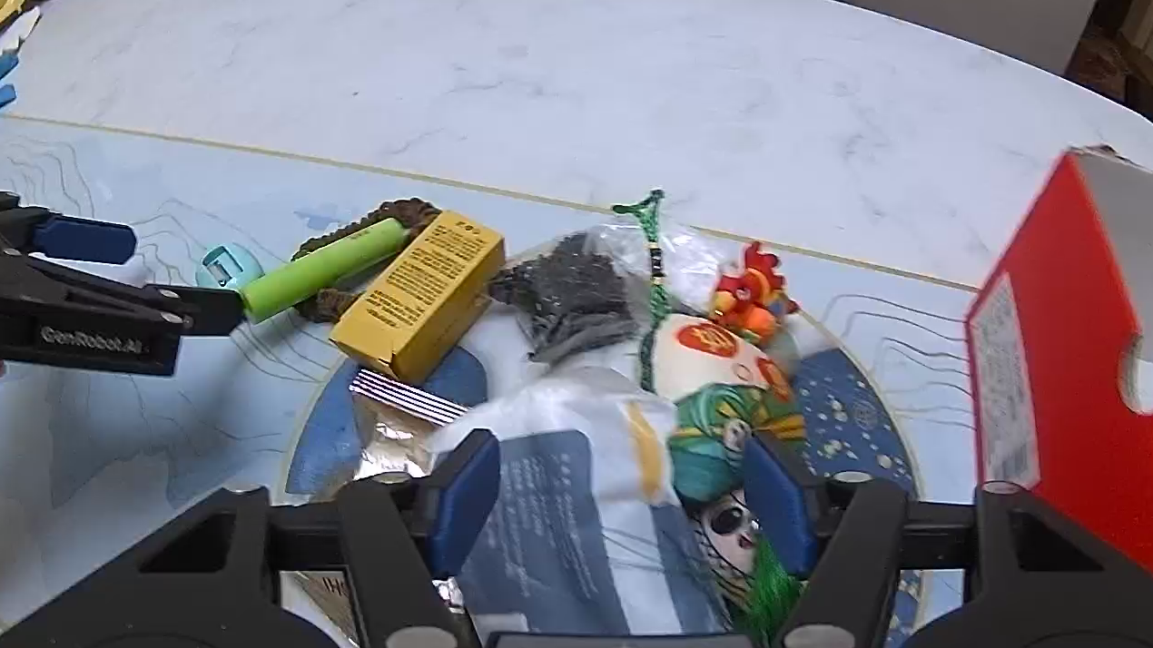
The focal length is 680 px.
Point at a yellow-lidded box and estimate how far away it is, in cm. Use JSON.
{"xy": [428, 297], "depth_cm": 25.2}
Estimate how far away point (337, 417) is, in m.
0.248
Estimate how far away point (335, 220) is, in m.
0.317
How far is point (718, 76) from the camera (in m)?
0.416
